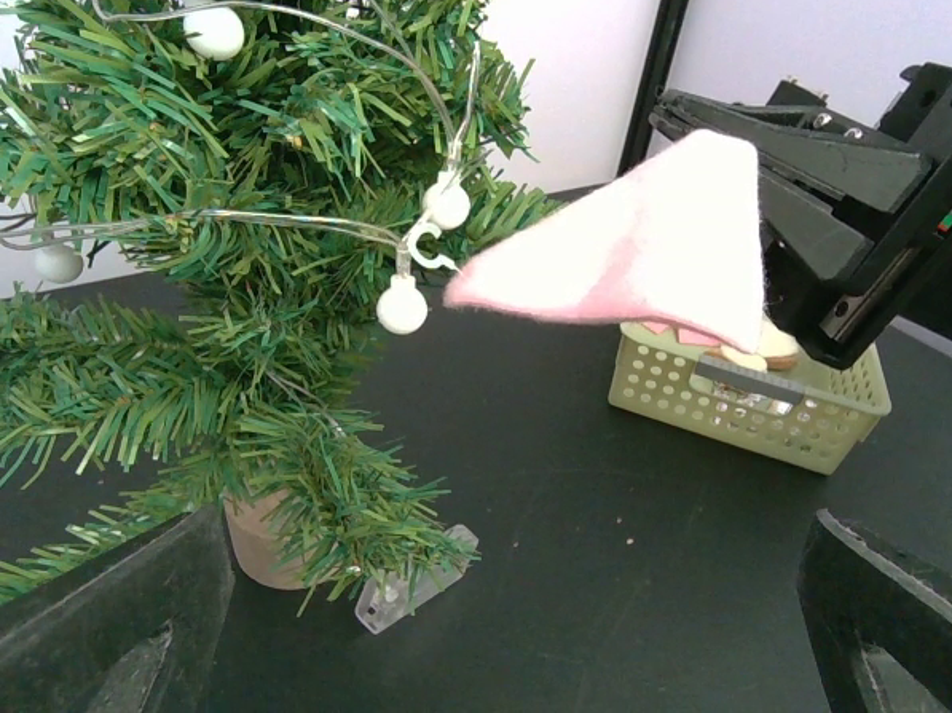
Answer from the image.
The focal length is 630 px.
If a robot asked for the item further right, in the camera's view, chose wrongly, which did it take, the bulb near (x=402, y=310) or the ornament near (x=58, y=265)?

the ornament

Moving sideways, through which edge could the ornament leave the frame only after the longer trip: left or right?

right

